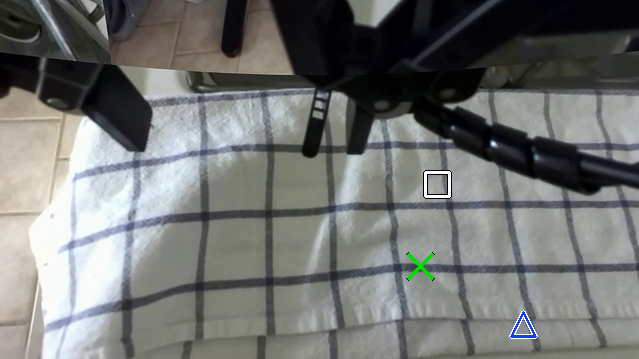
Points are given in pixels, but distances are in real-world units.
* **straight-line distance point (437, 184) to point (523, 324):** 9.1 centimetres
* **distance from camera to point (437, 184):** 22.7 centimetres
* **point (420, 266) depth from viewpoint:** 21.1 centimetres
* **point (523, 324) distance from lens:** 20.4 centimetres
